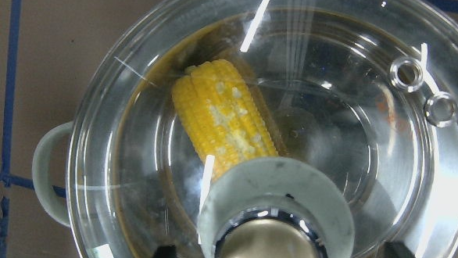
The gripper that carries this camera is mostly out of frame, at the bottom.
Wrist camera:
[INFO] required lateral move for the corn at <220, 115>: Left.
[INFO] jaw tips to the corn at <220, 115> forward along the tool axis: 8 cm.
